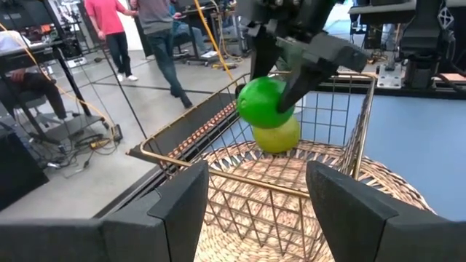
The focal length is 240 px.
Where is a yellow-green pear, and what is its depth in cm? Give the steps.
Position in the image: (282, 138)
Edges: (256, 142), (299, 131)
Apparent size = sqrt((299 - 256)^2 + (142 - 131)^2) = 44 px
Real size: about 7.6 cm
Depth = focal length * real size / apparent size = 240 * 7.6 / 44 = 41.5 cm
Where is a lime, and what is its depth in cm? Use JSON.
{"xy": [263, 102], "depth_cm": 29.2}
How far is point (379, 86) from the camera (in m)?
0.56
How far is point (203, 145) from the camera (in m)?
0.48
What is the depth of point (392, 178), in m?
0.33
